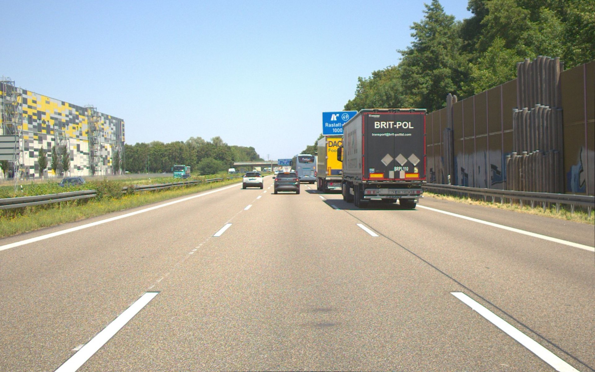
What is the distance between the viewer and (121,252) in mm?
20227

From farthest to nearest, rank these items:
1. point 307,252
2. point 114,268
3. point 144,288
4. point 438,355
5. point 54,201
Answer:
point 54,201 > point 307,252 > point 114,268 > point 144,288 > point 438,355

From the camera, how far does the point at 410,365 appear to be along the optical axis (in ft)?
27.7

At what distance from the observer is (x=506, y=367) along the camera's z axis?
8.35 meters

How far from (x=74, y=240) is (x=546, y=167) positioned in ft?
100.0

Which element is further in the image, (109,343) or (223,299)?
(223,299)

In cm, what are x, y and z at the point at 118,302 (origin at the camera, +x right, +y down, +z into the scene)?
(-207, 139, 1243)

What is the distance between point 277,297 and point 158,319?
2.35m

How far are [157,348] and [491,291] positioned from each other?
18.7 feet

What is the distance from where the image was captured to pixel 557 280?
1506 centimetres

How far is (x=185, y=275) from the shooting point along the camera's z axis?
15691mm

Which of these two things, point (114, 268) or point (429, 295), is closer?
point (429, 295)

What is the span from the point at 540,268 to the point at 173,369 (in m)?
9.94

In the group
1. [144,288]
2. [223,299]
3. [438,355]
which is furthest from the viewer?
[144,288]

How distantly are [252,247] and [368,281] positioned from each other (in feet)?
22.9

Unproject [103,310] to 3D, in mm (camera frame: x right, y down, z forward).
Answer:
(-2145, 1422, 11868)

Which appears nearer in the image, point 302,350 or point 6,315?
point 302,350

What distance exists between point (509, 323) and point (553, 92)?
4022 cm

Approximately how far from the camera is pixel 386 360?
8608mm

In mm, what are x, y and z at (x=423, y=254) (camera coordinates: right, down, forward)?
(2386, 1331, 19779)

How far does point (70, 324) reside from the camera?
10.8 meters

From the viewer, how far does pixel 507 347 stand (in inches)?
370

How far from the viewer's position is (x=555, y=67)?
1937 inches
